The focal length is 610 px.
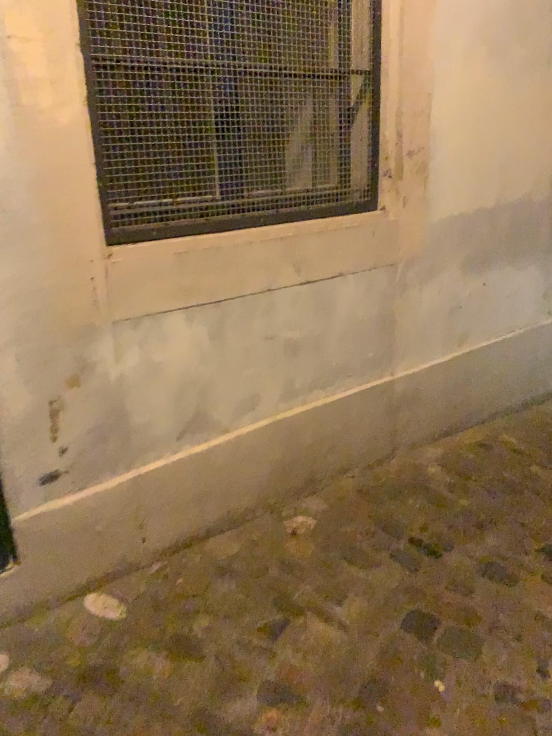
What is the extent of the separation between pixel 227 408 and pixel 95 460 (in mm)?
436

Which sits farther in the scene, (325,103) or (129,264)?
(325,103)

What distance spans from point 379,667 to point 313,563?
405 mm

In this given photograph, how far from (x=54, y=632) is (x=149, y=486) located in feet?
1.43

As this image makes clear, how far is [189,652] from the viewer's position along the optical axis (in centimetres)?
154

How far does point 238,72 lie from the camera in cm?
174

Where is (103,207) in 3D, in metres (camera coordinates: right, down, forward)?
(-0.44, -0.39, 1.57)

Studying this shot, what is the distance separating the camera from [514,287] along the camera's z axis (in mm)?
2744

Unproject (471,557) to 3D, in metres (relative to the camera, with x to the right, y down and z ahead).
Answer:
(0.61, 0.61, 1.89)

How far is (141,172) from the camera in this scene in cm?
163

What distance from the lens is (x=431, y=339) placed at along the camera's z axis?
247cm

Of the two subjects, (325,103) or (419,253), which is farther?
(419,253)

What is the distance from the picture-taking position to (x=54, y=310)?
4.82ft

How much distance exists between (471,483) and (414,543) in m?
0.48

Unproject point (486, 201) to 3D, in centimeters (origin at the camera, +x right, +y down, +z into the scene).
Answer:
(85, -64, 247)

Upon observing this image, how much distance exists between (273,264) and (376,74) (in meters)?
0.76

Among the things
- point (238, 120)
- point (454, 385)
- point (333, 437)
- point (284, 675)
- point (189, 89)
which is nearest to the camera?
point (284, 675)

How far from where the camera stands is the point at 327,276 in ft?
6.63

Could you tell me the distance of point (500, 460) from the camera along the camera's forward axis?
250cm

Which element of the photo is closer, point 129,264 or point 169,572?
point 129,264

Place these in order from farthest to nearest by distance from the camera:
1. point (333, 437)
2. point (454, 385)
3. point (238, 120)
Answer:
point (454, 385) > point (333, 437) > point (238, 120)

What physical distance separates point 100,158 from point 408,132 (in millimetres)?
1111

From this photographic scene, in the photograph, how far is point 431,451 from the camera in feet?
8.44
